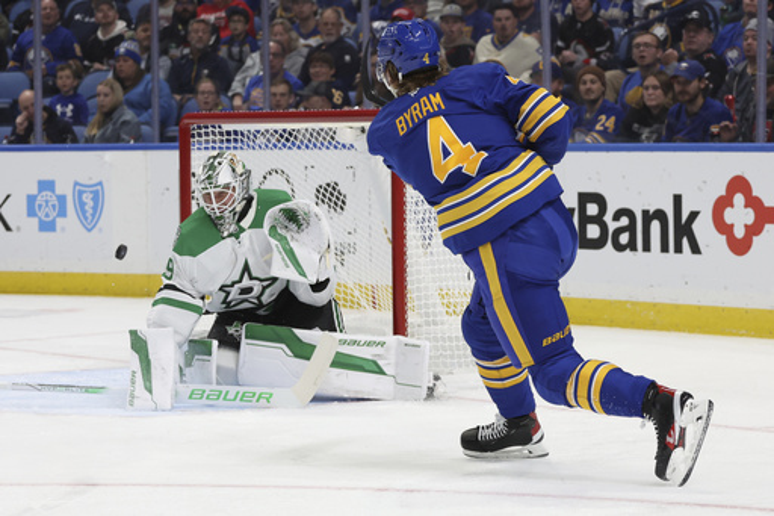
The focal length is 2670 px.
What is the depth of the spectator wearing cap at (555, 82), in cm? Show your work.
Edges: (530, 73), (577, 106)
True span ≈ 28.5 cm
Span in pixels = √((577 − 530)² + (106 − 73)²) = 57 px
Distance from the camera = focal length × true span / span in pixels = 2670 × 28.5 / 57 = 1335.0 cm
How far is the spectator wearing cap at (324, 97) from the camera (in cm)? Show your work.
Edges: (300, 97), (346, 96)
True span ≈ 26.2 cm
Span in pixels = √((346 − 300)² + (97 − 96)²) = 46 px
Distance from the camera = focal length × true span / span in pixels = 2670 × 26.2 / 46 = 1520.7 cm
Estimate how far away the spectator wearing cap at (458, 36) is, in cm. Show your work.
Edges: (446, 5), (466, 65)
True span ≈ 33.9 cm
Span in pixels = √((466 − 446)² + (65 − 5)²) = 63 px
Distance from the camera = focal length × true span / span in pixels = 2670 × 33.9 / 63 = 1436.7 cm
